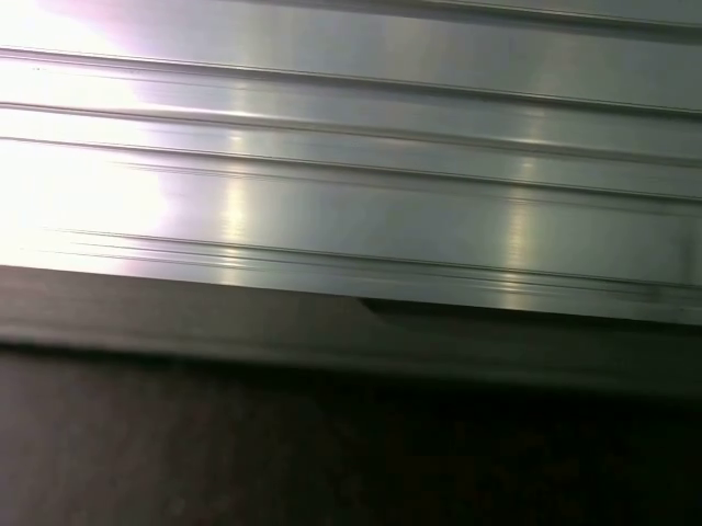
Camera distance of the spot at [462, 144]? Tell me briefly. Roughly 20.3 cm from the viewpoint.
From the camera, how far is the spot at [494, 155]? Tell me briefly. The depth is 20.4 cm.
Depth estimate for the spot at [173, 462], please. Tell me briefly. Close to 19.1 cm.
What's the length of the vector from the spot at [533, 138] to the spot at [76, 185]? Tell me briefly. I get 22.7 cm.
Distance of the spot at [465, 127] from the lens? Tell me briefly. 20.2 cm.
